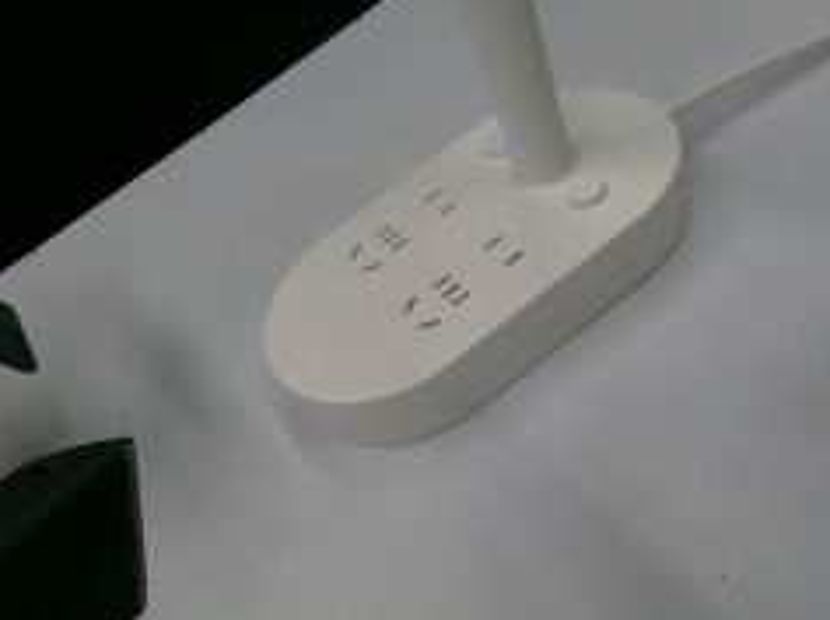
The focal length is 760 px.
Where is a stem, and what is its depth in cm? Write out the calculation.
Pixel: (513, 75)
Edge pixels: (489, 88), (549, 69)
Size in the image = √((549 - 489)² + (88 - 69)²) = 63 px
Physical size ≈ 2.1 cm
Depth = focal length × physical size / size in the image = 760 × 2.1 / 63 = 25.3 cm
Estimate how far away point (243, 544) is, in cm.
28.0
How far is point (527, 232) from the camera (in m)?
0.276
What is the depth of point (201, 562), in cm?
28.2
